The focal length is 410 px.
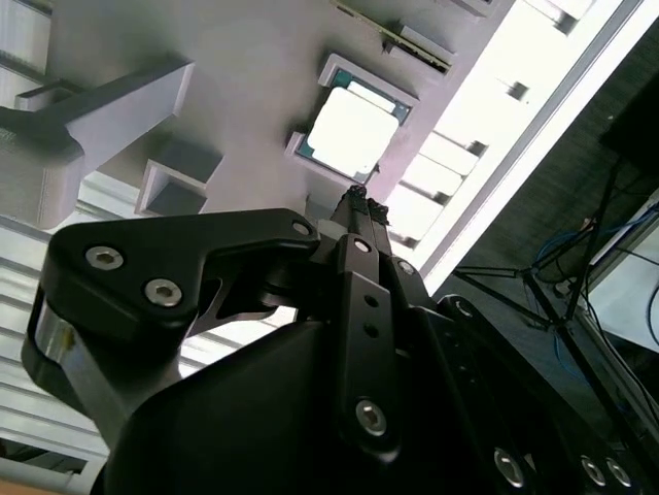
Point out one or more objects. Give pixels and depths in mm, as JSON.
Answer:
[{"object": "cpu", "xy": [352, 133], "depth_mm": 235}]

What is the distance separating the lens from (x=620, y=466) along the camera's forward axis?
0.275 feet

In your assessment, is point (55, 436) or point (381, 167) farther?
point (55, 436)

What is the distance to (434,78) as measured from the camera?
0.697 ft

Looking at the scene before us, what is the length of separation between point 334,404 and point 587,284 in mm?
1357

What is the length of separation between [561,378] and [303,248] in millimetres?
1820

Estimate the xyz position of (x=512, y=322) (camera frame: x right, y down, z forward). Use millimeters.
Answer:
(653, 271, 1440)

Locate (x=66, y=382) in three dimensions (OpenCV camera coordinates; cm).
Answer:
(-5.2, 2.7, 8.1)

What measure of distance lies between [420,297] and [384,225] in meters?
0.048

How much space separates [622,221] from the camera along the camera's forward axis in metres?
1.192

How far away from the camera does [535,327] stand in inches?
56.35

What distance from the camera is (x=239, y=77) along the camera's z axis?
23.5 centimetres

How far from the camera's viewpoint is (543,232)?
1253 mm

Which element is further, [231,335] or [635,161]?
[635,161]

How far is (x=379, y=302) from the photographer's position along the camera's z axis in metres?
0.095

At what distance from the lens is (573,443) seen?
0.083 metres

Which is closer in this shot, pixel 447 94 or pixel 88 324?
pixel 88 324

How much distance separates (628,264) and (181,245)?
137.2cm
